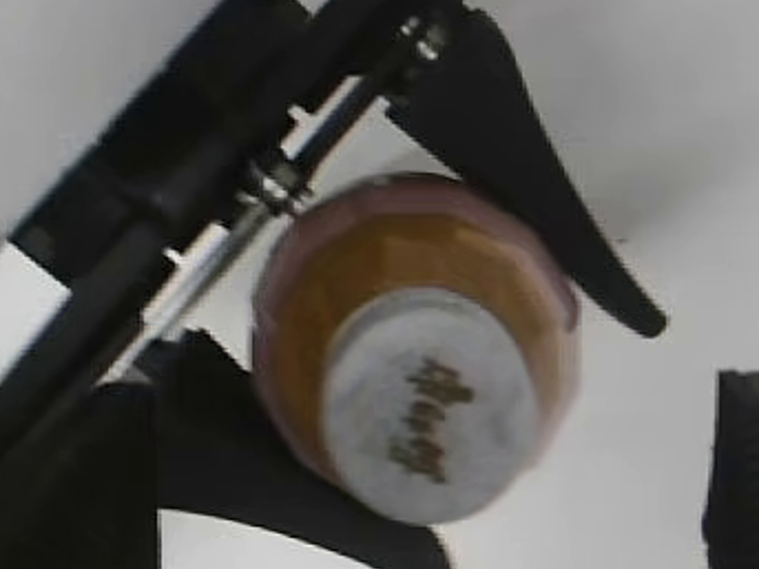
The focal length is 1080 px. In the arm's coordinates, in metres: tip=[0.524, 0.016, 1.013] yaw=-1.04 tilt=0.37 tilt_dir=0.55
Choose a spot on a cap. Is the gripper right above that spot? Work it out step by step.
Cap: pixel (423, 406)
Spot straight below the gripper: (437, 415)
Offset right in the picture: about -0.002 m
Offset up in the picture: about 0.001 m
Picture right, in the arm's axes = (cos(yaw), sin(yaw)) = (cos(-1.04), sin(-1.04)) = (0.506, -0.862)
Picture up, in the arm's axes = (-sin(yaw), cos(yaw)) = (0.862, 0.506)
Move = offset right * picture right + offset up * picture up = -0.002 * (0.506, -0.862) + 0.001 * (0.862, 0.506) = (0.000, 0.002) m
New position = tip + move = (0.524, 0.016) + (0.000, 0.002) = (0.524, 0.018) m
Length of the move = sqrt(0.000^2 + 0.002^2) = 0.002 m
Lined up (within 0.02 m)? 0.002 < 0.02, so yes
